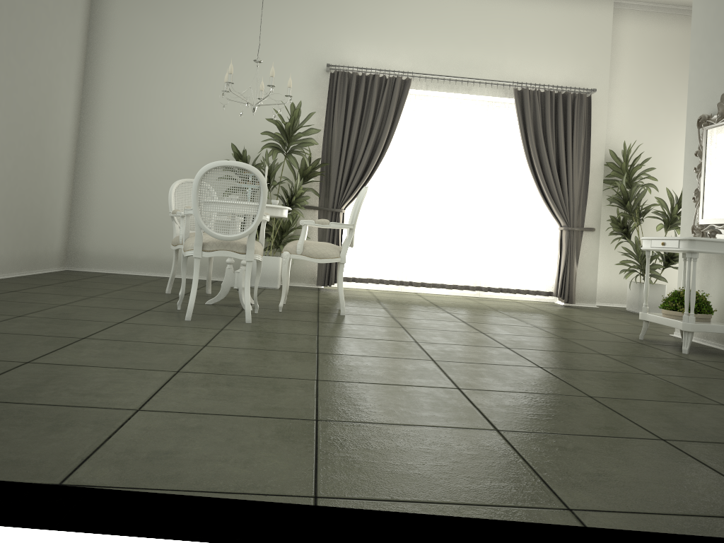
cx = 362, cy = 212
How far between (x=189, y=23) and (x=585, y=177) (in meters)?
5.13

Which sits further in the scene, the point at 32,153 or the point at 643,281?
the point at 643,281

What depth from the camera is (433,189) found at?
7.62 meters

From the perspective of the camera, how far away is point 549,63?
7.80 meters

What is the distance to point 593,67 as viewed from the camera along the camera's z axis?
7.84m

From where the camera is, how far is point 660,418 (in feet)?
8.03

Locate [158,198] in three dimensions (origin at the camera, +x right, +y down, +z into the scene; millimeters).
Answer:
(-2423, -168, 7413)

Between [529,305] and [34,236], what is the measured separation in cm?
548

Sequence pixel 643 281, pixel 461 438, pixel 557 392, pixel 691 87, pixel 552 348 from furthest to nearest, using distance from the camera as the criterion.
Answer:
1. pixel 643 281
2. pixel 691 87
3. pixel 552 348
4. pixel 557 392
5. pixel 461 438

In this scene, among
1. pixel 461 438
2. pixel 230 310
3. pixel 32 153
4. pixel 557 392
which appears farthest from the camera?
pixel 32 153

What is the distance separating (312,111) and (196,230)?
12.3 feet

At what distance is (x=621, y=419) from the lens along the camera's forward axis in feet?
7.85

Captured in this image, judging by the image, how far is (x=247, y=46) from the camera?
24.8 feet

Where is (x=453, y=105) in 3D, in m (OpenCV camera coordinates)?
(1.12, -1.31, 7.64)

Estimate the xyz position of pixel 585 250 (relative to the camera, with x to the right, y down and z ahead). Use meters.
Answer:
(2.77, 0.47, 7.74)

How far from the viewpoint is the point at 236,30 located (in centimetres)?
755

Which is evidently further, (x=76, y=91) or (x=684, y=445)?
(x=76, y=91)

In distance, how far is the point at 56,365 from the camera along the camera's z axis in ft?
8.42

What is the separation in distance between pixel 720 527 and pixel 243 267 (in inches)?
156

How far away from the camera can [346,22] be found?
7.65m

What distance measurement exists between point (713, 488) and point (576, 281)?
6227mm

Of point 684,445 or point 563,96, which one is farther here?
point 563,96

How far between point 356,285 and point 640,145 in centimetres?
414
